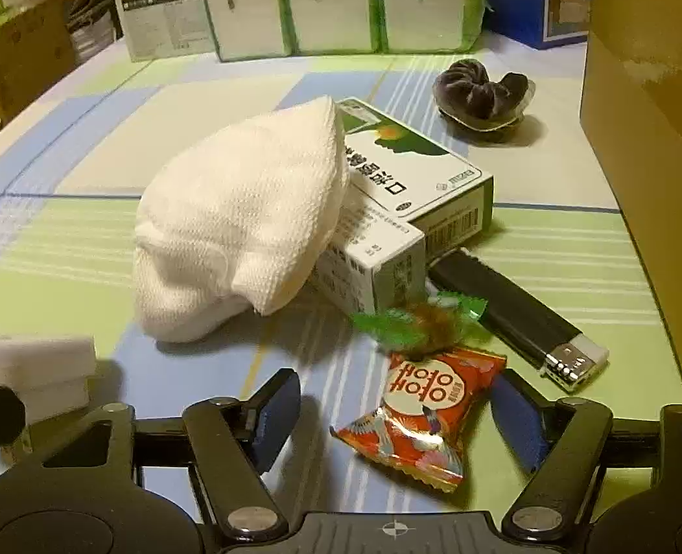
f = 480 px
Pixel (292, 125) appears at a camera distance of 7.0 inches.
The range offset of pixel (128, 230) beyond pixel (338, 450) is 4.3 inches.
The z-distance from the camera to pixel (308, 5) is 15.2 inches.
